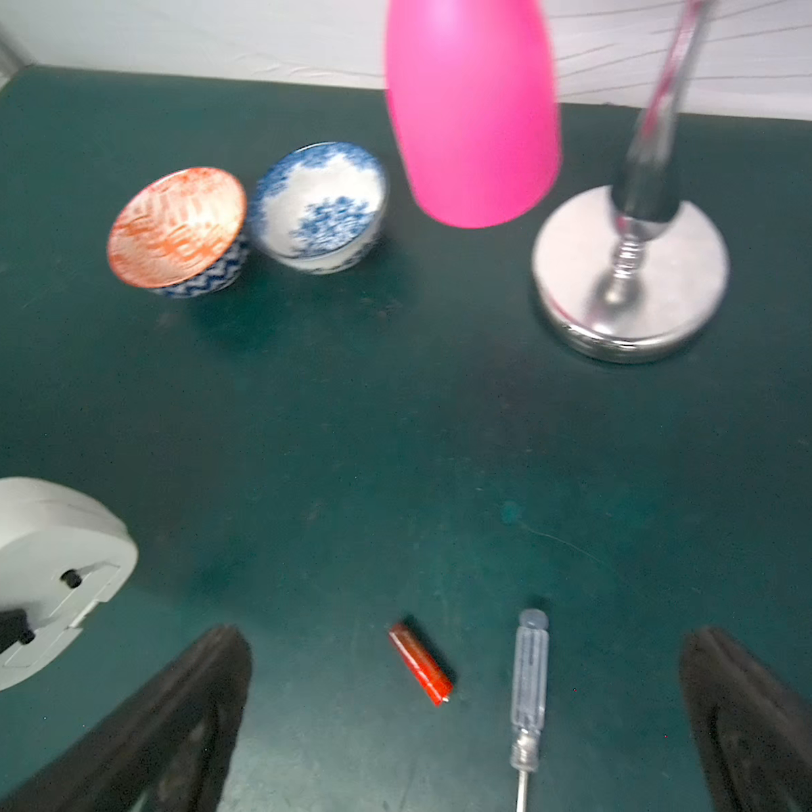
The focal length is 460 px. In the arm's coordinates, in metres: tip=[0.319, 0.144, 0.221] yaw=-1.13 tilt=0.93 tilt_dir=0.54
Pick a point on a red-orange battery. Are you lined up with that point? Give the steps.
Red-orange battery: at (424, 669)
Where the gripper would land if lowered vertically: (500, 648)
Error right in the picture ≈ -0.047 m
Error up in the picture ≈ -0.011 m
Picture right, in the arm's axes = (cos(yaw), sin(yaw)) = (cos(-1.13), sin(-1.13)) = (0.427, -0.904)
Picture up, in the arm's axes = (-sin(yaw), cos(yaw)) = (0.904, 0.427)
Move = error right * picture right + error up * picture up = -0.047 * (0.427, -0.904) + (-0.011) * (0.904, 0.427) = (-0.030, 0.038) m
New position = tip + move = (0.319, 0.144) + (-0.030, 0.038) = (0.289, 0.182) m
Distance to move = sqrt((-0.030)^2 + 0.038^2) = 0.048 m
Lined up (within 0.02 m)? 0.048 >= 0.02, so no
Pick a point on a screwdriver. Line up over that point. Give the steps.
Screwdriver: at (532, 624)
Where the gripper would land if lowered vertically: (500, 648)
Error right in the picture ≈ 0.021 m
Error up in the picture ≈ 0.013 m
Picture right, in the arm's axes = (cos(yaw), sin(yaw)) = (cos(-1.13), sin(-1.13)) = (0.427, -0.904)
Picture up, in the arm's axes = (-sin(yaw), cos(yaw)) = (0.904, 0.427)
Move = error right * picture right + error up * picture up = 0.021 * (0.427, -0.904) + 0.013 * (0.904, 0.427) = (0.021, -0.013) m
New position = tip + move = (0.319, 0.144) + (0.021, -0.013) = (0.340, 0.131) m
Distance to move = sqrt(0.021^2 + (-0.013)^2) = 0.025 m
Already lined up (within 0.02 m)? 0.025 >= 0.02, so no
